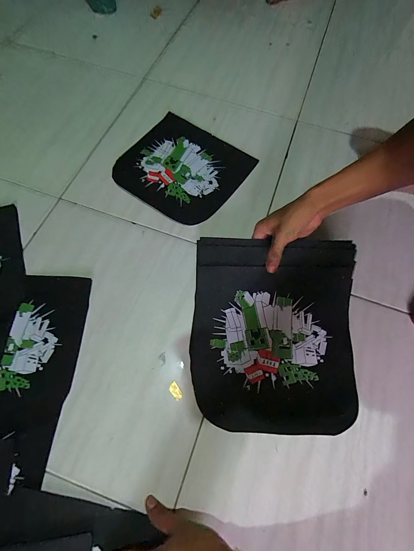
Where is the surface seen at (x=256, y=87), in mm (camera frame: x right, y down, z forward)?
(128, -489, 674)

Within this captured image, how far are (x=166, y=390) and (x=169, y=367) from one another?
0.107 feet

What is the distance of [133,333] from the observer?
1.391 ft

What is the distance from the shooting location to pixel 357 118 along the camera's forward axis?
2.055 feet

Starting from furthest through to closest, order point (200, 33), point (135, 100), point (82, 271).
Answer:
point (200, 33), point (135, 100), point (82, 271)

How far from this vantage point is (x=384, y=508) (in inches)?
13.70

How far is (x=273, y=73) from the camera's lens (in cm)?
70.1

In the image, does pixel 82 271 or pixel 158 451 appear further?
pixel 82 271

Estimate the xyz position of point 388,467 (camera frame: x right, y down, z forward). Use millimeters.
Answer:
(257, 272, 366)

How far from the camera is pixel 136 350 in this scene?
41.2 cm

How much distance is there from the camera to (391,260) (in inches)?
19.22

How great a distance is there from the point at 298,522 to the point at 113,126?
77.0 centimetres

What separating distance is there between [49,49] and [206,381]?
828 millimetres

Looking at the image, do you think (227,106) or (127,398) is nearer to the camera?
(127,398)

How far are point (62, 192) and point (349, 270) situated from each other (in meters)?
0.55

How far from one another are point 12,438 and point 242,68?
2.960 feet

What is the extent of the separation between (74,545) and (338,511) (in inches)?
13.39

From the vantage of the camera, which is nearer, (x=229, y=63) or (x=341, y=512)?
(x=341, y=512)

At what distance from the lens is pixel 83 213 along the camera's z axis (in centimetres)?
50.0

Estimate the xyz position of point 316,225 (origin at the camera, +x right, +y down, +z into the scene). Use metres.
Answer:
(0.171, -0.078, 0.405)

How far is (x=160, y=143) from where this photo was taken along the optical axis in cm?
56.5

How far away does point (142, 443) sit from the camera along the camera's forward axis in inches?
14.52

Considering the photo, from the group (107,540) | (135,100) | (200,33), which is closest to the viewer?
(107,540)
